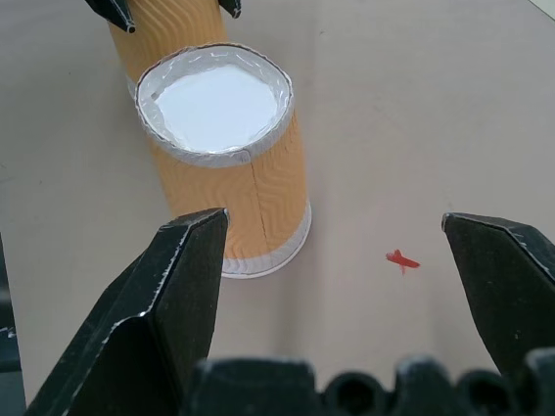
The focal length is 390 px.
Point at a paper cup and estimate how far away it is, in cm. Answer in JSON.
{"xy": [213, 103], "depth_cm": 14.1}
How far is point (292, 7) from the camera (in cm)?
31.2
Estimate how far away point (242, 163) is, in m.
0.136
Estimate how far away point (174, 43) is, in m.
0.194
